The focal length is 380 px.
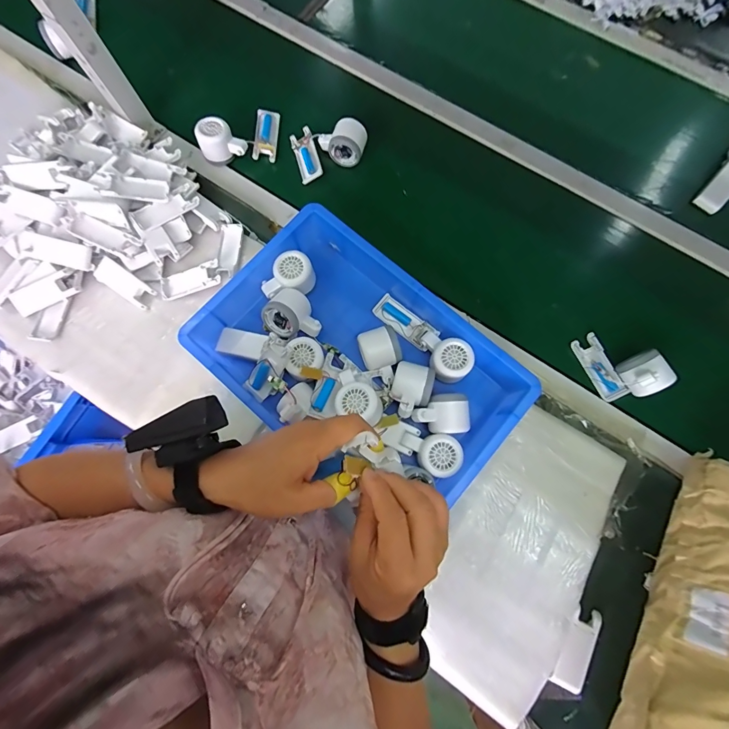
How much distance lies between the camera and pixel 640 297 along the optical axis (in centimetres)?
69.2

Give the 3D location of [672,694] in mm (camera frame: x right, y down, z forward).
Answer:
(303, 324, 372)

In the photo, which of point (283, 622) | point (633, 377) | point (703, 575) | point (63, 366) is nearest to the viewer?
point (283, 622)

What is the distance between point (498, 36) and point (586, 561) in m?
0.944

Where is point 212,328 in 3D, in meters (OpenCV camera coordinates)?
(-0.225, -0.053, 0.560)

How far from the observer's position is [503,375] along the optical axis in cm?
52.8

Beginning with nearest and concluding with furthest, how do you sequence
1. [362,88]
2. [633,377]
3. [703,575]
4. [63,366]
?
[703,575] < [633,377] < [63,366] < [362,88]

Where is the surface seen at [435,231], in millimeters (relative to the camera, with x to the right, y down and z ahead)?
(155, -292, 826)

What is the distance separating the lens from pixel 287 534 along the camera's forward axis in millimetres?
330

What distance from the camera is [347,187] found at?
2.499 feet

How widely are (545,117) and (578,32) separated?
0.593 feet

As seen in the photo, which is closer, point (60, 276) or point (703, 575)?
point (703, 575)

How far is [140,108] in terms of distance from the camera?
26.19 inches

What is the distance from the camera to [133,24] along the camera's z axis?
0.750m

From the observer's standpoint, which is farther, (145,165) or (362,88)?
(362,88)

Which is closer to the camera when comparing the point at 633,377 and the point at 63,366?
the point at 633,377

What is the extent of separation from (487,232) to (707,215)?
0.363 meters

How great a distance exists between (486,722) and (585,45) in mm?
1332

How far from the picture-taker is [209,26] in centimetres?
74.4

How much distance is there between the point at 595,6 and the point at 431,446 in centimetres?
91.7

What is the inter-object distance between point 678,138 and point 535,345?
17.05 inches

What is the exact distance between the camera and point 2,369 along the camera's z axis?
0.720 meters

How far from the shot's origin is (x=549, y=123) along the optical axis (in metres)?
0.732
